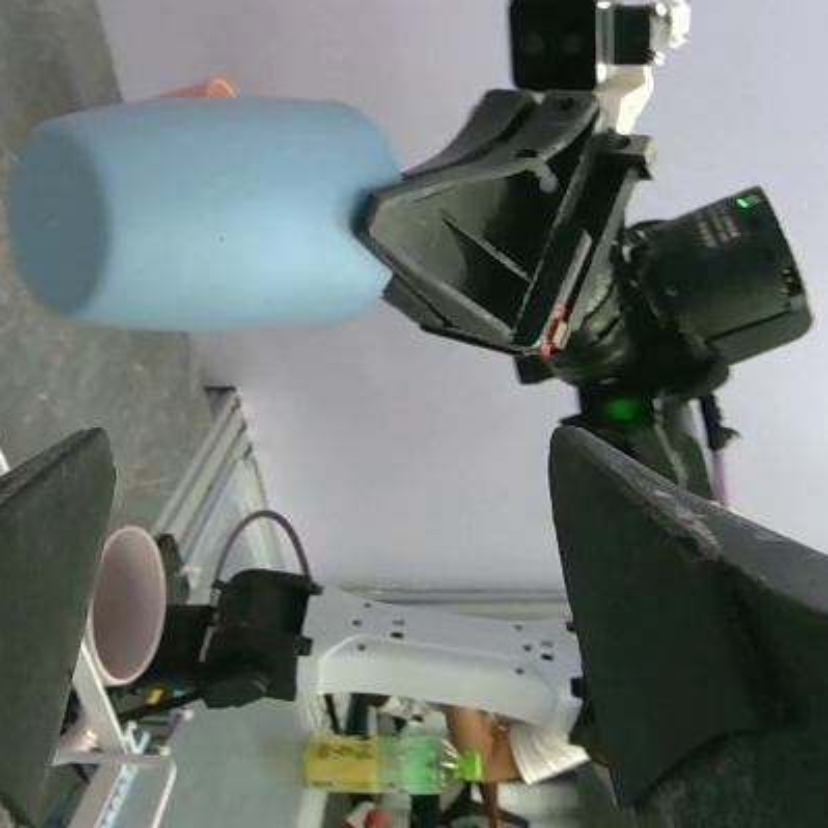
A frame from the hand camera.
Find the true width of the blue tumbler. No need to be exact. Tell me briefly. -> In reality, the blue tumbler is 65mm wide.
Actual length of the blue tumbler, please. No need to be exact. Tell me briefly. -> The longest visible dimension of the blue tumbler is 98mm.
